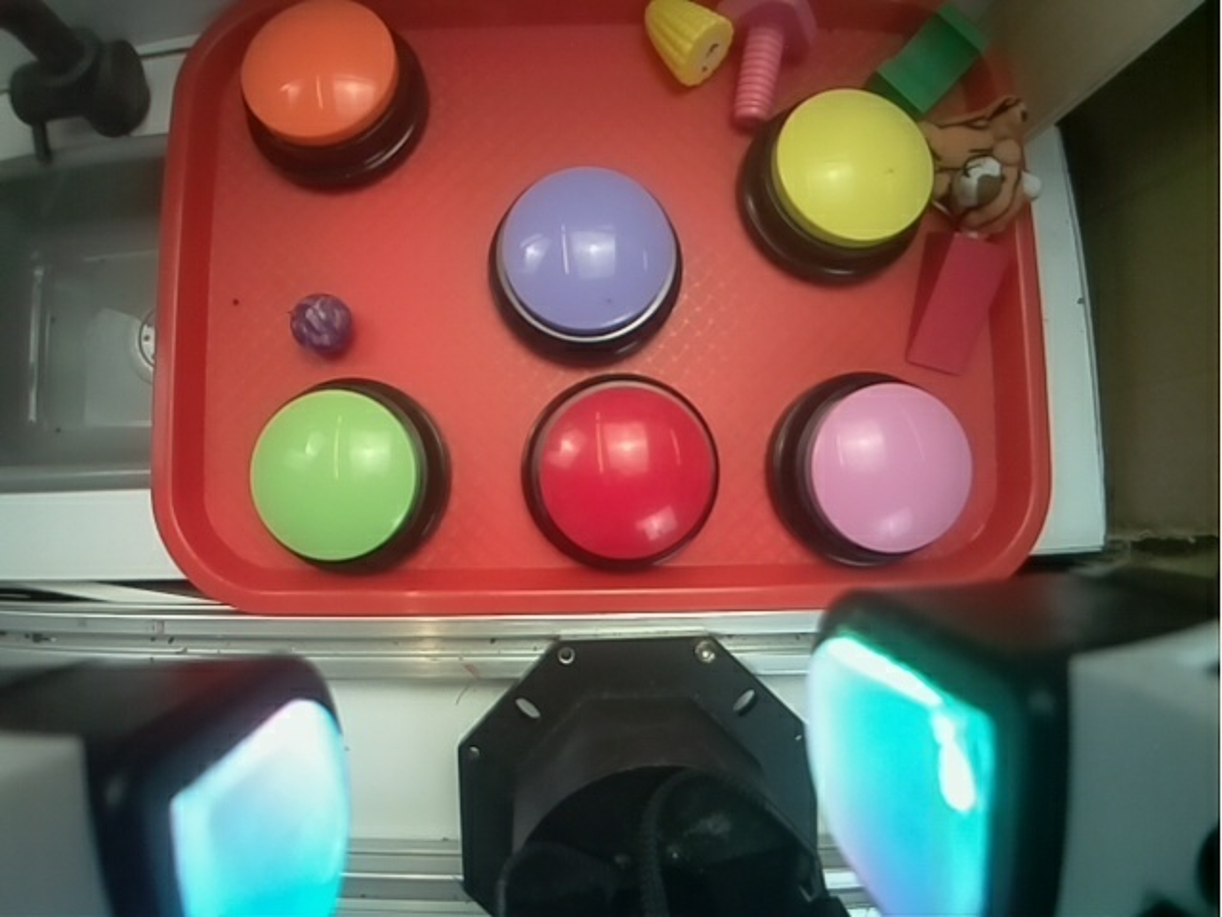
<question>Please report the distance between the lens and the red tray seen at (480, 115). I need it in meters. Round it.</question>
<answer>approx. 0.30 m</answer>
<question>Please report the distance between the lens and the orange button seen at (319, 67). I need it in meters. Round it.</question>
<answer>approx. 0.26 m</answer>
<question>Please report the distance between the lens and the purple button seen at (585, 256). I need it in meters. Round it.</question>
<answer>approx. 0.26 m</answer>
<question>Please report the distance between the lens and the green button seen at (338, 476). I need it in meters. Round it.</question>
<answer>approx. 0.25 m</answer>
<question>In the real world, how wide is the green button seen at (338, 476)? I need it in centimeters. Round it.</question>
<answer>approx. 7 cm</answer>
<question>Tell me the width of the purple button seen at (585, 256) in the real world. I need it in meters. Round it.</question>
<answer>approx. 0.07 m</answer>
